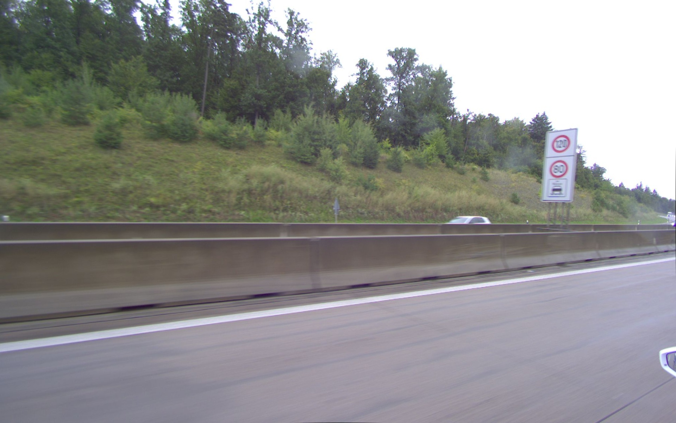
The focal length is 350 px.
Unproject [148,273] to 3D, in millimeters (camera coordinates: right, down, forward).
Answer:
(-3010, 898, 5433)

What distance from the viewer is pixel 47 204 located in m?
23.1

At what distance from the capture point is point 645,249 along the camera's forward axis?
15.8 m

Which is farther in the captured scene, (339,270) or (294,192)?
(294,192)

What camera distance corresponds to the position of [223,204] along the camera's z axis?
96.2 ft

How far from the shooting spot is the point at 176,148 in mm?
34148

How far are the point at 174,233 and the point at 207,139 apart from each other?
32740mm

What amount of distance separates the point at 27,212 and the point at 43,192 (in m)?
1.69

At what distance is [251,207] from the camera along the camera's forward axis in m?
30.1

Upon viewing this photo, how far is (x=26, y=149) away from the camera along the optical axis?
2710 cm

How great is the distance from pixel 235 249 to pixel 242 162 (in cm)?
3157

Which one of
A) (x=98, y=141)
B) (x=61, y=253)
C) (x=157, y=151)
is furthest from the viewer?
(x=157, y=151)

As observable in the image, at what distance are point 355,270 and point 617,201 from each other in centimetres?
1202

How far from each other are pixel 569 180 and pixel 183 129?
33.9 meters

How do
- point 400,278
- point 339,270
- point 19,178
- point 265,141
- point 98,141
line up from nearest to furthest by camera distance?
1. point 339,270
2. point 400,278
3. point 19,178
4. point 98,141
5. point 265,141

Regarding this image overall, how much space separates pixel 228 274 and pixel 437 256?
5047 millimetres

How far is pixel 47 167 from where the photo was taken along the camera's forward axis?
84.2 feet

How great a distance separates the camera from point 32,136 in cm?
2831

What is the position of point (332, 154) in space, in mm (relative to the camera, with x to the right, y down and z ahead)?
(-959, -7132, 43642)

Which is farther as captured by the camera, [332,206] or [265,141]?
[265,141]

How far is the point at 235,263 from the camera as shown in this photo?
6088mm

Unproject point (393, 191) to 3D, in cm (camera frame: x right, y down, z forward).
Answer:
(606, -251, 3986)
